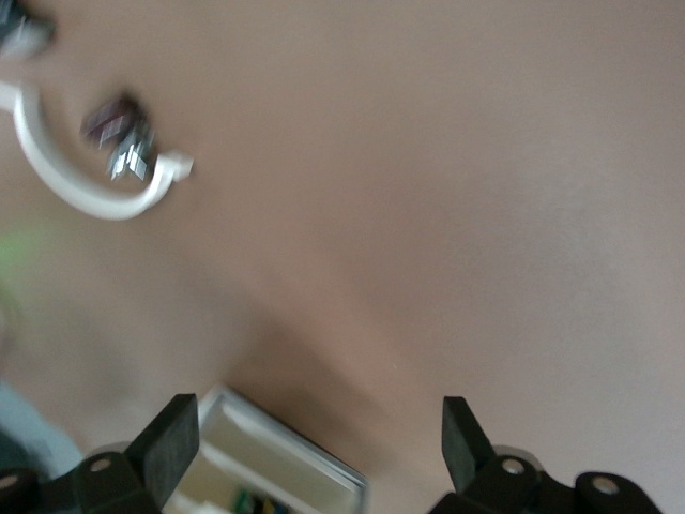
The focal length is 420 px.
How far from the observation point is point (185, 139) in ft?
1.332

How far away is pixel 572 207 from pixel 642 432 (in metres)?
0.309

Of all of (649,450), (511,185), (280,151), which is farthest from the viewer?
(649,450)

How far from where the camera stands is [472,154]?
0.357 m

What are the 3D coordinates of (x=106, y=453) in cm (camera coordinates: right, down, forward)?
(-6.4, 5.1, 11.0)

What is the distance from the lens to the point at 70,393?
0.692 metres

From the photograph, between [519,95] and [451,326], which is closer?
[519,95]

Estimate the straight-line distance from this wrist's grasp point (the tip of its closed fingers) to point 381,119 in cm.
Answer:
27.1

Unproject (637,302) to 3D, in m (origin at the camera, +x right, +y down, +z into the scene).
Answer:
(0.281, 0.039, 0.396)

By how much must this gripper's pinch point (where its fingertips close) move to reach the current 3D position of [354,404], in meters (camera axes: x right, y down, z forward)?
(0.022, 0.129, 0.392)

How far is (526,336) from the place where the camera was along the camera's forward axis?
44.3 cm

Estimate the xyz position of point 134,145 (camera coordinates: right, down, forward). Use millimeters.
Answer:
(-208, -114, 405)

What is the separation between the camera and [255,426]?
0.591 meters

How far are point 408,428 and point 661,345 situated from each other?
0.310m

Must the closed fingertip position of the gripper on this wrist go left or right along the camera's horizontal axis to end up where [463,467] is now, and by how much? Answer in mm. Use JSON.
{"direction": "right", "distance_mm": 46}

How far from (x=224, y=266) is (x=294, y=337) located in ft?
0.405

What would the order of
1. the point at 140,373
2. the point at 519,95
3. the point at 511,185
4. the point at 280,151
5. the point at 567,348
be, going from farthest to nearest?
the point at 140,373, the point at 567,348, the point at 280,151, the point at 511,185, the point at 519,95

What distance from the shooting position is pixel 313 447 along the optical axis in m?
0.617

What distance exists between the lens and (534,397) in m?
0.485

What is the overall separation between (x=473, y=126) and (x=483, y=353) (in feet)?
0.831

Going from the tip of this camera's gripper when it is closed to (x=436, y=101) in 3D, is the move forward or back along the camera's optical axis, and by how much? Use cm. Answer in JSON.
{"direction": "forward", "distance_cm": 17.7}

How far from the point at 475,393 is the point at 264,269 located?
29.3 centimetres

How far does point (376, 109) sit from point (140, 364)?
503 millimetres

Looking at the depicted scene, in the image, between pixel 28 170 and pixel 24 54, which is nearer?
pixel 24 54

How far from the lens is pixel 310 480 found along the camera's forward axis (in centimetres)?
62.5

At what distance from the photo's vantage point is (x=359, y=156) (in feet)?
1.243

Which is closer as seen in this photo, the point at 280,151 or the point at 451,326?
the point at 280,151
